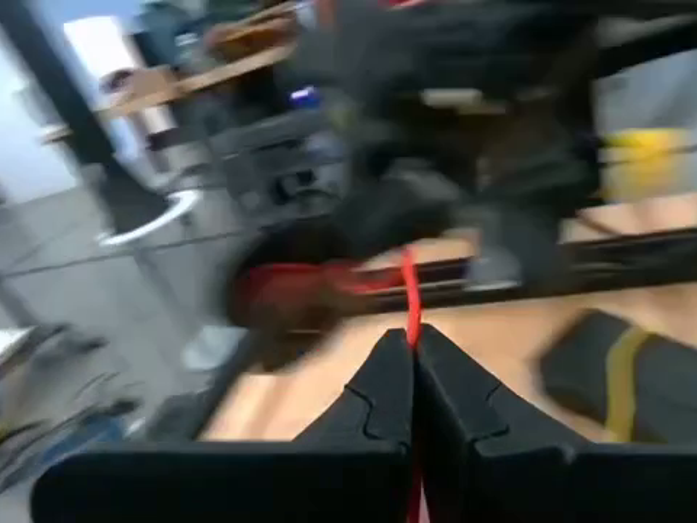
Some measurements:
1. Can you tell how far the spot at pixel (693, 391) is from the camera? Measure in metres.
0.315 m.
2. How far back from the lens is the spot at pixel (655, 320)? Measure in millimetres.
426 mm.
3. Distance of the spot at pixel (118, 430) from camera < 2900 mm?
Yes.
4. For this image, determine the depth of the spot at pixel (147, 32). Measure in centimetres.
330.4 cm.
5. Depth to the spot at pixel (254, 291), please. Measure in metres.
0.221 m.
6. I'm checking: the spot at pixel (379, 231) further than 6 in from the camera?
Yes.
